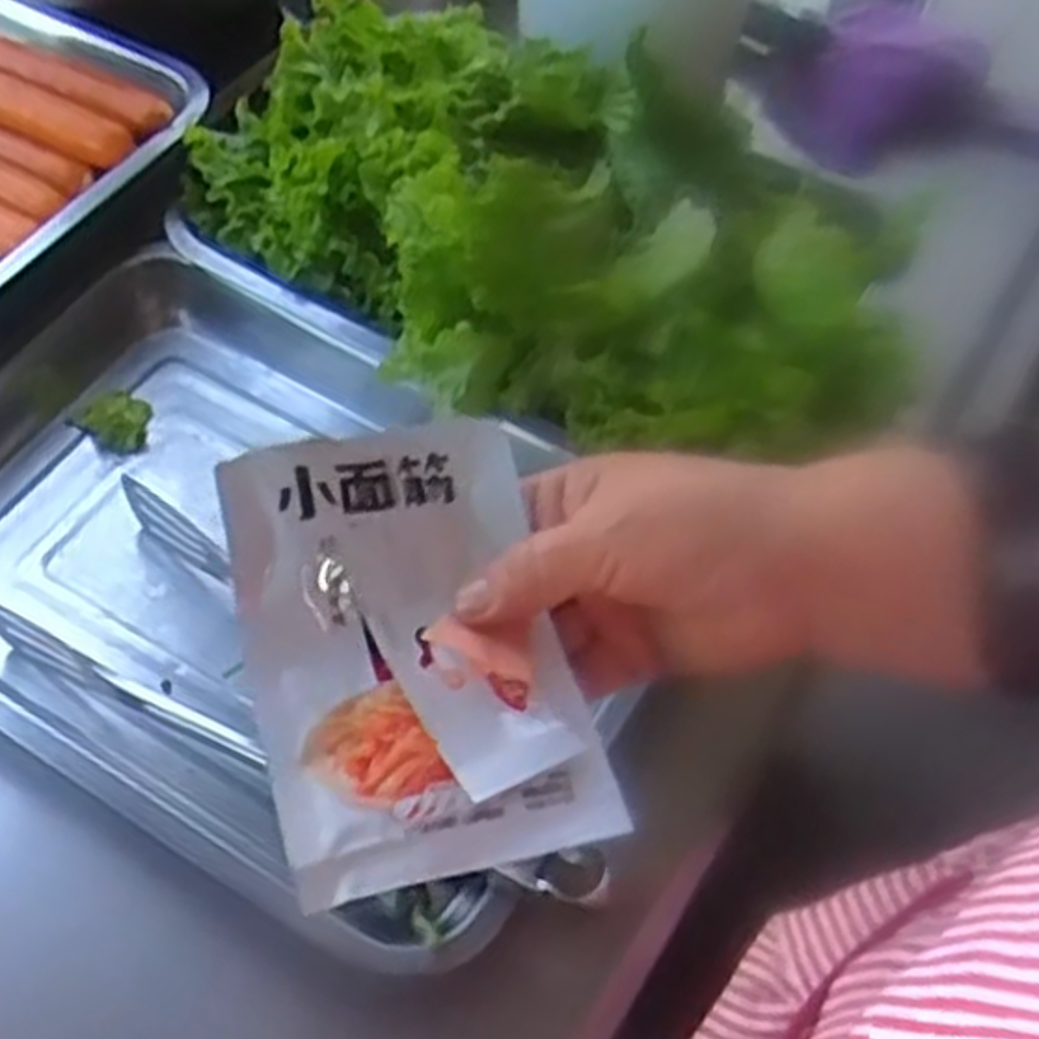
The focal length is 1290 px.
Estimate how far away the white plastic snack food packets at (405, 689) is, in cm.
39.4
